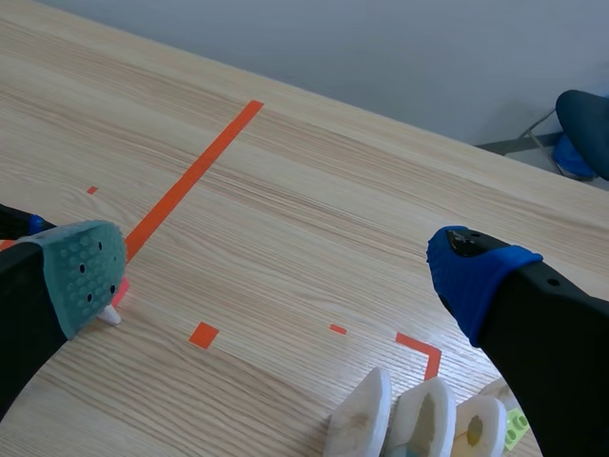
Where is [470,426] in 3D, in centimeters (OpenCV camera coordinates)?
(11.2, 13.9, 25.7)

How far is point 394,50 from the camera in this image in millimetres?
1094

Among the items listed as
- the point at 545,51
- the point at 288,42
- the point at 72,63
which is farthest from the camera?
the point at 545,51

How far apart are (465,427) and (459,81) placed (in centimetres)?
121.9

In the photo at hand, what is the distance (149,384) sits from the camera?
0.967ft

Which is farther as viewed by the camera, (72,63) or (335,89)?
(335,89)

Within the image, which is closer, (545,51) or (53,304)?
(53,304)

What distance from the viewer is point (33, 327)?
80mm

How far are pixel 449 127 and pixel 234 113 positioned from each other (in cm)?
110.9

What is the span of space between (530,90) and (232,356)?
4.723 ft

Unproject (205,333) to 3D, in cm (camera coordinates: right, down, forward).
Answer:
(-9.2, 9.3, 32.4)

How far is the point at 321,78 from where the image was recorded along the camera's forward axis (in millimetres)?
1115

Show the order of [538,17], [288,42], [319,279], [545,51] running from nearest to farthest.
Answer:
[319,279] < [288,42] < [538,17] < [545,51]

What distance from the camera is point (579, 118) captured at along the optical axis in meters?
1.24

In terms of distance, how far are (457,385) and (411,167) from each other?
0.27 meters

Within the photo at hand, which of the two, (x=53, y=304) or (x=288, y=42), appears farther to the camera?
(x=288, y=42)

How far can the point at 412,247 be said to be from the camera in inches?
16.06

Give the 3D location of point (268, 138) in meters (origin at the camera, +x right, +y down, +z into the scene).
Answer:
(-0.055, -0.116, 0.488)

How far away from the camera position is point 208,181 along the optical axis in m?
0.43

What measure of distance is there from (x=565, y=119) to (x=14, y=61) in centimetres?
151.3

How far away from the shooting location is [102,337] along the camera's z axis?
31.2 cm

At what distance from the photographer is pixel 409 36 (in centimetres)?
106.7

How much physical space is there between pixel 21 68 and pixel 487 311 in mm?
672
